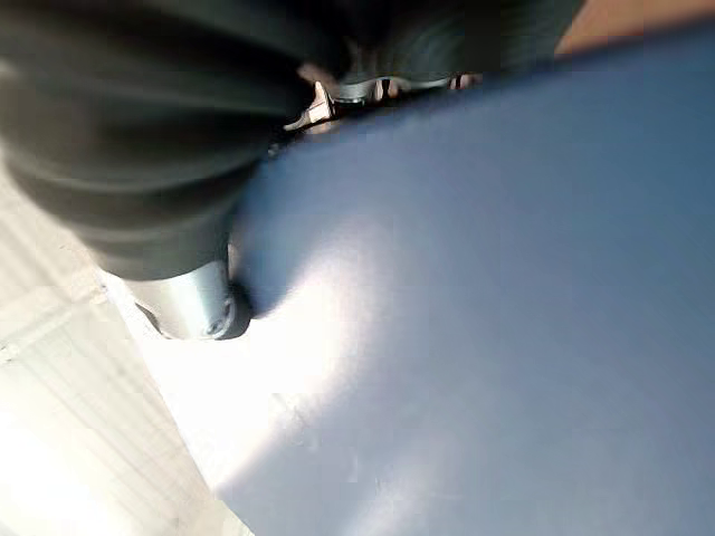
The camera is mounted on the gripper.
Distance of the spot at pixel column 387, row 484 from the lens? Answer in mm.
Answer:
119 mm.
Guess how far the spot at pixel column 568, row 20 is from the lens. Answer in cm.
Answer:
6.5 cm.
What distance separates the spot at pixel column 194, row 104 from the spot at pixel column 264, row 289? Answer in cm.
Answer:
5.5 cm.
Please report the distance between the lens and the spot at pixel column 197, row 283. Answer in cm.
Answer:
8.7 cm.
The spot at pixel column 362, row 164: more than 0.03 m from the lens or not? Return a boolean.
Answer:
True
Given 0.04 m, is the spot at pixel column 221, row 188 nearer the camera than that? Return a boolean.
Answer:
False
